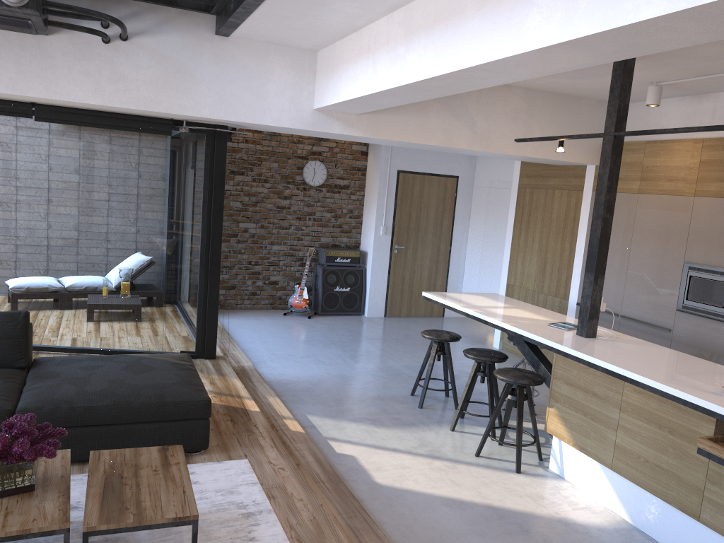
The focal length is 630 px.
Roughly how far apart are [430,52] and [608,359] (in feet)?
6.97

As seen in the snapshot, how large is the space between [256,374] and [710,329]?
3.85 metres

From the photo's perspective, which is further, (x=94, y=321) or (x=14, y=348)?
(x=94, y=321)

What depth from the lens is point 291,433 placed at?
4350 millimetres

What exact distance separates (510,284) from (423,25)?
469 centimetres

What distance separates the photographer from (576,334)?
179 inches

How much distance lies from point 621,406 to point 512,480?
910mm

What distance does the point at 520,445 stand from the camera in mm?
4287

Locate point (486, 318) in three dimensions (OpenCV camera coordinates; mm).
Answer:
(986, 295, 4953)

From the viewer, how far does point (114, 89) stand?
177 inches

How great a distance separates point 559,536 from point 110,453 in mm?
2421

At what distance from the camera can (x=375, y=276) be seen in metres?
9.01

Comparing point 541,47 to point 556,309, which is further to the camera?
point 556,309

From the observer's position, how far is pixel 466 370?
21.9 ft

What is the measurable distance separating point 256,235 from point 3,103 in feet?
14.1

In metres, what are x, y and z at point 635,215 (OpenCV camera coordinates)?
(2.55, -0.61, 5.85)

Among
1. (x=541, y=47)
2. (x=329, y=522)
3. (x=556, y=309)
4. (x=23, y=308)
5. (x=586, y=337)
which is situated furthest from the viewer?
(x=556, y=309)

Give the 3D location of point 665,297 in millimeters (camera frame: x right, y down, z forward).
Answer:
(2671, 142, 5514)

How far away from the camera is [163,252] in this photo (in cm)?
546

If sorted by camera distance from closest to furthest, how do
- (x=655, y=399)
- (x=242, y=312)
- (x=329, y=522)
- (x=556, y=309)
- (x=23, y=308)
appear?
(x=329, y=522)
(x=655, y=399)
(x=23, y=308)
(x=556, y=309)
(x=242, y=312)

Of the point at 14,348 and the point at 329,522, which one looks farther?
the point at 14,348

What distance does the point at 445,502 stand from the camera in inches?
148

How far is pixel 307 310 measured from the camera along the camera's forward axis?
8630mm
